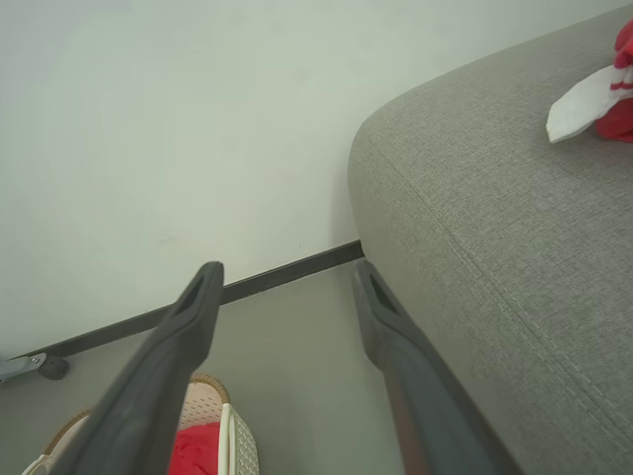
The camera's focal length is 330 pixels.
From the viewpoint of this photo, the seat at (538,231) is 0.196 m away.
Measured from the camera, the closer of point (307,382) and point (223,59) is point (223,59).
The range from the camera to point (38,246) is 0.565 m.
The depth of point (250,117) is 0.493 m.
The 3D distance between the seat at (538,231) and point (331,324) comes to 0.436 m.
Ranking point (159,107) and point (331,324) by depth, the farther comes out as point (331,324).
